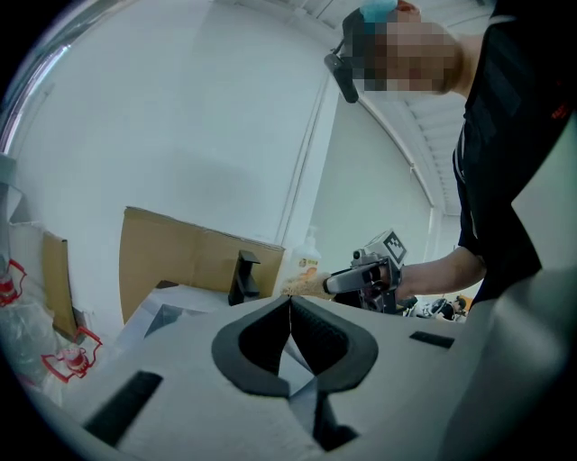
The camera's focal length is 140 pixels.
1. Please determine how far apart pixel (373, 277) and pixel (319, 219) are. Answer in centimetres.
As the crow flies, pixel (373, 277) to pixel (319, 219) is 79.5 centimetres.
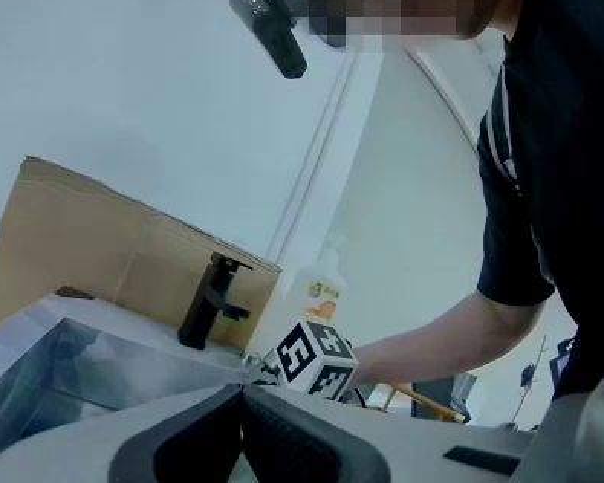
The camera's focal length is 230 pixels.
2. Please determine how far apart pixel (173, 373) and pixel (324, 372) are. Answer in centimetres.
As the crow flies, pixel (173, 373) to pixel (324, 372) is 23.9 centimetres.
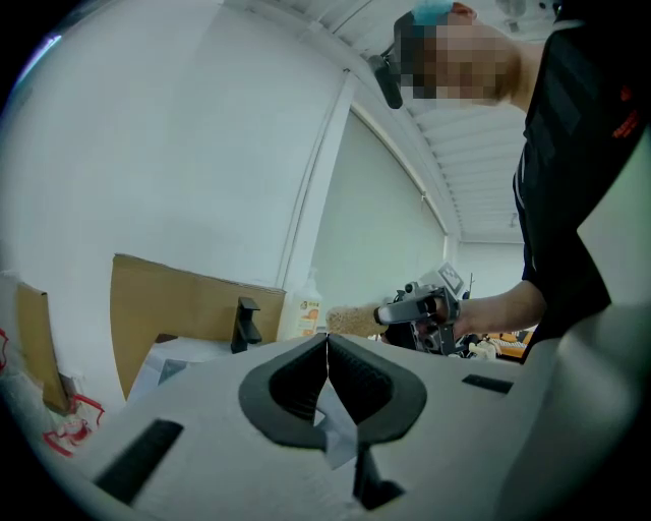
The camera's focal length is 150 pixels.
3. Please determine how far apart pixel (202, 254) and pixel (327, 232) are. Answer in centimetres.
As the crow flies, pixel (202, 254) to pixel (327, 232) is 79.1 centimetres.
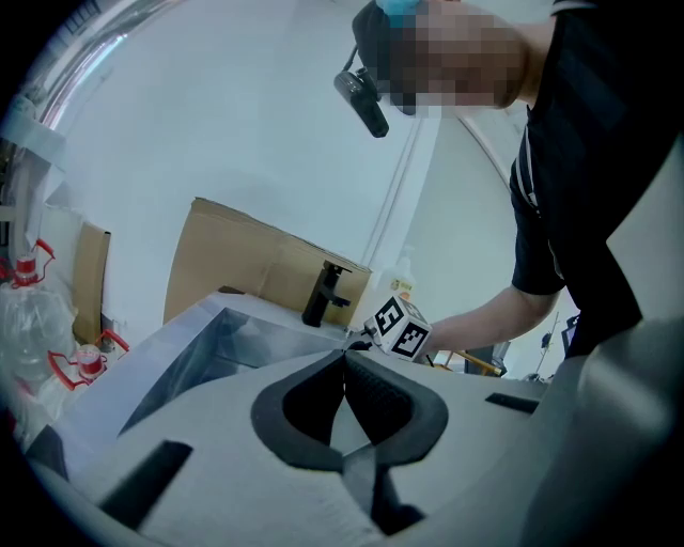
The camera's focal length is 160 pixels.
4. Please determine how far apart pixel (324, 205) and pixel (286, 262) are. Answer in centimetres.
As the crow flies, pixel (324, 205) to pixel (286, 262) is 21.6 centimetres.
